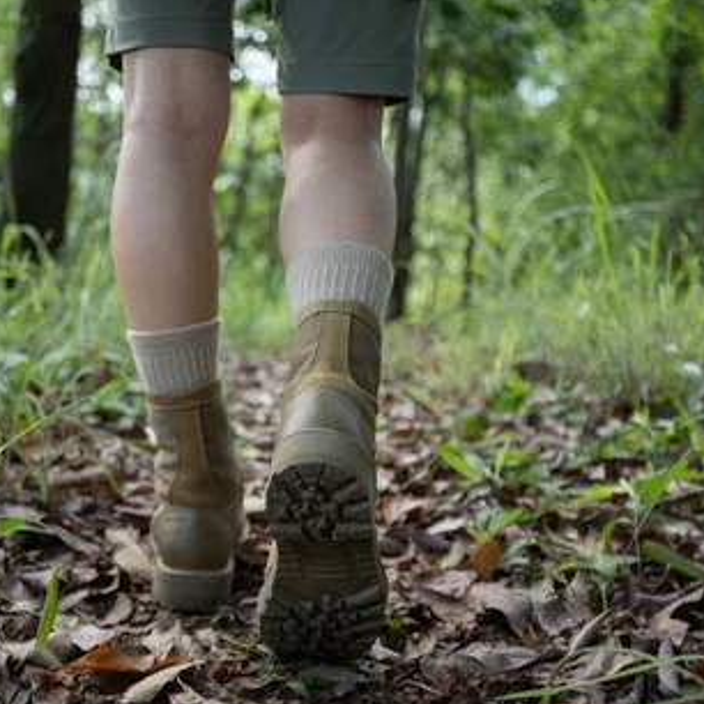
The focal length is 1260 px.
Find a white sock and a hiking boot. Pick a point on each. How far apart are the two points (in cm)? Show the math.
White sock: pixel (341, 277), depth ~ 120.5 cm
Hiking boot: pixel (327, 491), depth ~ 109.6 cm
Gap across the image ~ 19.1 cm
Depth gap = 120.5 - 109.6 = 10.9 cm
Straight-line distance = sqrt(gap across the image**2 + depth gap**2) = sqrt(19.1**2 + 10.9**2) = 22.0 cm
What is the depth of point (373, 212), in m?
1.23
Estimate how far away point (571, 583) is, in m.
1.33
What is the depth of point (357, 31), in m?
1.26
